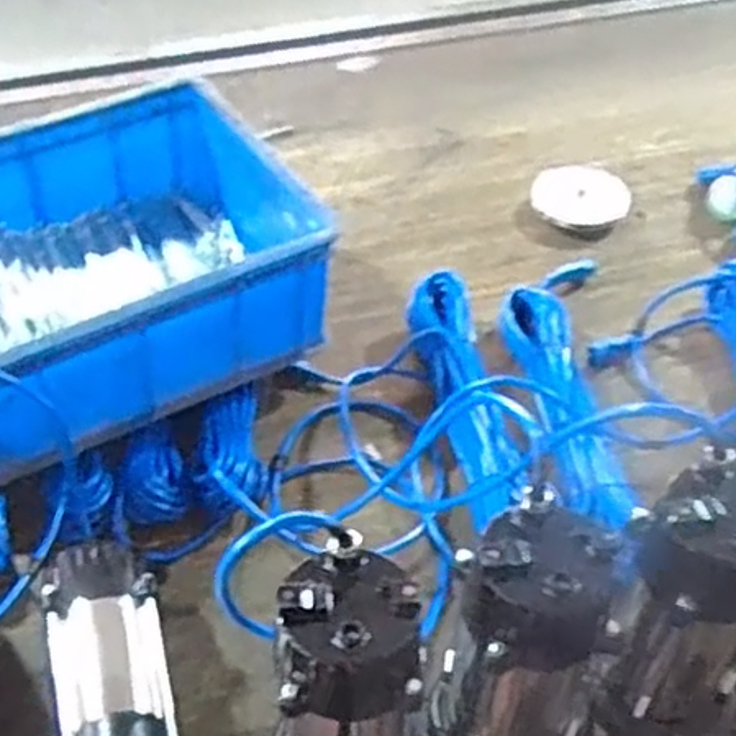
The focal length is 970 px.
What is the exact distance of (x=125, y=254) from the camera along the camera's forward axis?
1059 mm

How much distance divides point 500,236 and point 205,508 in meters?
0.568

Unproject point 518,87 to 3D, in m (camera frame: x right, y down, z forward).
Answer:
(0.208, -0.383, 1.453)

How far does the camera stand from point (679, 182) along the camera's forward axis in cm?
130.4

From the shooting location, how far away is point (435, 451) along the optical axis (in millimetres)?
963

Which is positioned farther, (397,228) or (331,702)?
(397,228)

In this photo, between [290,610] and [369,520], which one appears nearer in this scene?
[290,610]

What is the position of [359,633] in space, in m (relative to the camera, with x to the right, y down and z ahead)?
(-0.005, 0.153, 0.547)

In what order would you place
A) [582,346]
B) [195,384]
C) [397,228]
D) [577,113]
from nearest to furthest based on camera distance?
[195,384] < [582,346] < [397,228] < [577,113]

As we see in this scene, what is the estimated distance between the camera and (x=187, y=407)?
3.135 feet

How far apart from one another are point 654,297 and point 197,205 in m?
0.522

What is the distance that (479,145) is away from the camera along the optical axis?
1.354 m

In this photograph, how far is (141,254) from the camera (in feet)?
3.465

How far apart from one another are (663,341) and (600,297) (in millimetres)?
86

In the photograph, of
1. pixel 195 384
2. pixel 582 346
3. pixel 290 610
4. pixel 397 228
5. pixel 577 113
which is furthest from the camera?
pixel 577 113

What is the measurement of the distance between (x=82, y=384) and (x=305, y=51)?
0.758 meters

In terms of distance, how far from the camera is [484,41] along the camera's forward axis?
148.6 centimetres

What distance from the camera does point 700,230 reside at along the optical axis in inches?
48.41

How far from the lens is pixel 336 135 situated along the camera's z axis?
135.2 cm

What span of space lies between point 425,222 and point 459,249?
62mm

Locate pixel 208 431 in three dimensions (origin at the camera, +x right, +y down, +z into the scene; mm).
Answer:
(-148, 60, 904)

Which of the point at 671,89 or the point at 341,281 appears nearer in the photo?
the point at 341,281

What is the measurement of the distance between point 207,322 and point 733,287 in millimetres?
571
